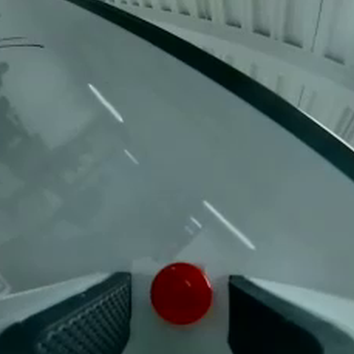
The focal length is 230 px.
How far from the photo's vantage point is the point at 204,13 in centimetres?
155.7

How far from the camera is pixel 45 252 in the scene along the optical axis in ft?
0.409

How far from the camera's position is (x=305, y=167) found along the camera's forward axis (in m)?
0.124

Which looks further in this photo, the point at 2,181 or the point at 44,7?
the point at 44,7

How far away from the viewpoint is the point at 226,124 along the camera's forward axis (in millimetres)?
136

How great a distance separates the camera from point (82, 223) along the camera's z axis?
0.128 metres

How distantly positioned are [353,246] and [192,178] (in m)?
0.098

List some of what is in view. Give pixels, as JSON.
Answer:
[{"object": "magnet", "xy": [183, 294]}]

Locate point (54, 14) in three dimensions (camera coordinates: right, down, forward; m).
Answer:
(-0.160, -0.208, 0.244)

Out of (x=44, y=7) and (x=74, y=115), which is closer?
(x=74, y=115)

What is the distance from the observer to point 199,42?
5.307ft

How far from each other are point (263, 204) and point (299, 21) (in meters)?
1.491

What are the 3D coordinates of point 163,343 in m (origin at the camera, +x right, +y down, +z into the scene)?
(-0.007, 0.087, 0.109)

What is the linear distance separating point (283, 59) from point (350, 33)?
15.81 inches

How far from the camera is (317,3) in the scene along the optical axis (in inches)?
36.85

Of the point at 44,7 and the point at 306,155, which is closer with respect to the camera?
the point at 306,155

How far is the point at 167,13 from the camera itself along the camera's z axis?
71.07 inches

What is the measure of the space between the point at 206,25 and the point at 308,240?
6.157 feet
